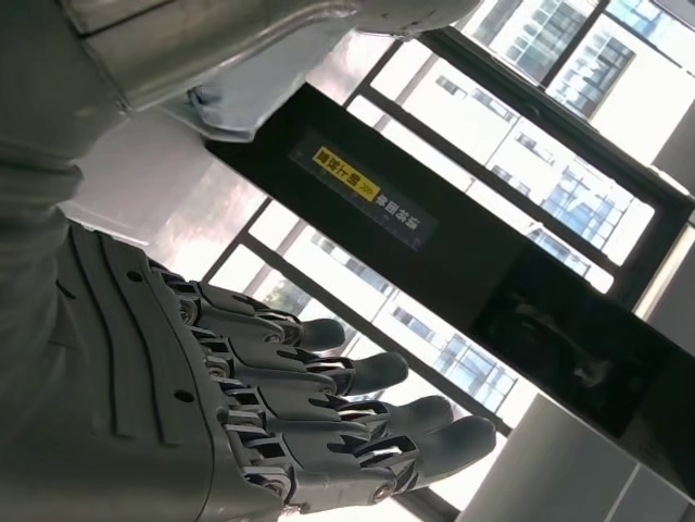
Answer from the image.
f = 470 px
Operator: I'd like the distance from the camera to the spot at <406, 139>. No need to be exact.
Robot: Around 2.7 m.
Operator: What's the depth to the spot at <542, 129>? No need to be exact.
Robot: Close to 2.6 m.
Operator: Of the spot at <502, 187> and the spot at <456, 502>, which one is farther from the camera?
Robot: It's the spot at <502, 187>.
